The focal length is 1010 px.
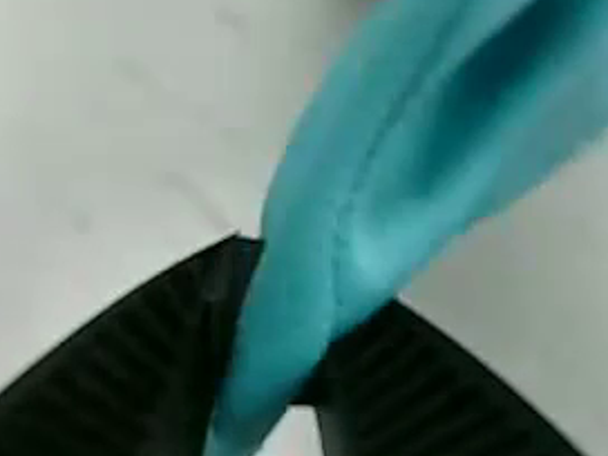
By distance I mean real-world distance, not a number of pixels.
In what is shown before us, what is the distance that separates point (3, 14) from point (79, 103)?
0.121 ft

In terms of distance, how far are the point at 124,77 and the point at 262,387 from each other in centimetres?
18.6

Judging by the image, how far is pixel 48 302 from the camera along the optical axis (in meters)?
0.29

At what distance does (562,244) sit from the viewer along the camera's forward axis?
26.8cm

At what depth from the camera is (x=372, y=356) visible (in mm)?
115

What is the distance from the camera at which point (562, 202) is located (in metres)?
0.27

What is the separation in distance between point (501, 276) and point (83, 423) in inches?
7.32

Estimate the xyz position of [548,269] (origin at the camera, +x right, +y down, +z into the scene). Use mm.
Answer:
(65, 11, 268)

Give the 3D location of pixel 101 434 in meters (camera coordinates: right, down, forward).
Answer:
(-0.019, 0.019, 0.098)

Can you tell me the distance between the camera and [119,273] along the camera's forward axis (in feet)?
0.95

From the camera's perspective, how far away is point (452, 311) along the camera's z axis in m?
0.27

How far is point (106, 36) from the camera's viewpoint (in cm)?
29.2

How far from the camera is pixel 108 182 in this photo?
0.29 m

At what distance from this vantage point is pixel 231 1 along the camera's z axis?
284 millimetres

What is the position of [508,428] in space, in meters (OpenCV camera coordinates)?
(0.020, 0.019, 0.100)
